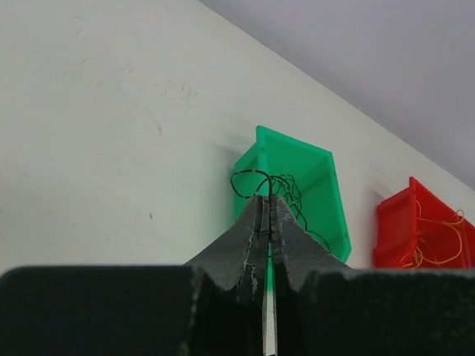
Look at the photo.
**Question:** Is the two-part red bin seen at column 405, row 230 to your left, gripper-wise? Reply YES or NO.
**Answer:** NO

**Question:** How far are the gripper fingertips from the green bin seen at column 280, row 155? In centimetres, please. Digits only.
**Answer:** 32.9

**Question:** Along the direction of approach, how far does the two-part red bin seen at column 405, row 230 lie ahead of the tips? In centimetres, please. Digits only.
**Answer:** 18.2

